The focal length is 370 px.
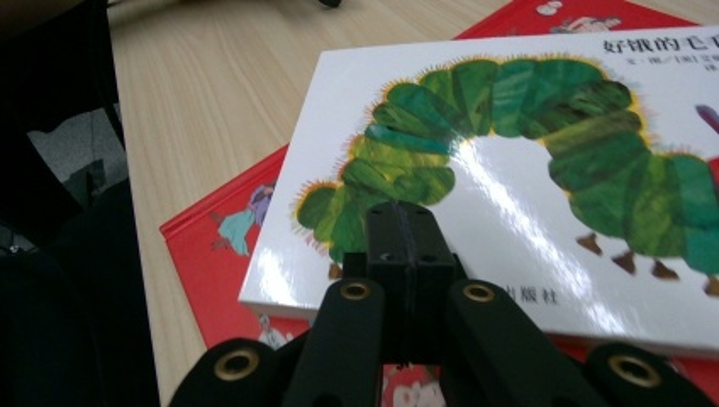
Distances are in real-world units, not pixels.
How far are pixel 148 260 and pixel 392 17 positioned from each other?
0.198 metres

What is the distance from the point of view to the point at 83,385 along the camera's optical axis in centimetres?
20.7

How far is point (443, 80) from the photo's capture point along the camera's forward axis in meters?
0.177

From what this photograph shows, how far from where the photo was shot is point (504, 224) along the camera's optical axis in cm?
13.0

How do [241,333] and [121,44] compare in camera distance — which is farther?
[121,44]

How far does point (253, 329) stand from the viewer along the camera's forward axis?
12.9cm

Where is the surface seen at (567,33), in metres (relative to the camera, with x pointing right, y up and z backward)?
(0.102, 0.083, -0.179)

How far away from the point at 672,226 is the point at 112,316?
299 mm

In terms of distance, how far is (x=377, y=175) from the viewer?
0.507ft

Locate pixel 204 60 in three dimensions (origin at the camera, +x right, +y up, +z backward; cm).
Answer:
(-10.8, 10.0, -25.5)

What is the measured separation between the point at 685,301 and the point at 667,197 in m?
0.036

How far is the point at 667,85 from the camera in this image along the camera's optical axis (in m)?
0.147

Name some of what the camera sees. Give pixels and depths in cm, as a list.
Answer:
- red book [229,246]: 15.1 cm
- white cover [524,170]: 14.1 cm

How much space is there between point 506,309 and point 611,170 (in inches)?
3.90

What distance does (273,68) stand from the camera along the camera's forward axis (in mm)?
231

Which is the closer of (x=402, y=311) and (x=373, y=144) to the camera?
(x=402, y=311)

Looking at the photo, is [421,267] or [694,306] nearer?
[421,267]

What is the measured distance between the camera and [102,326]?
0.769 feet
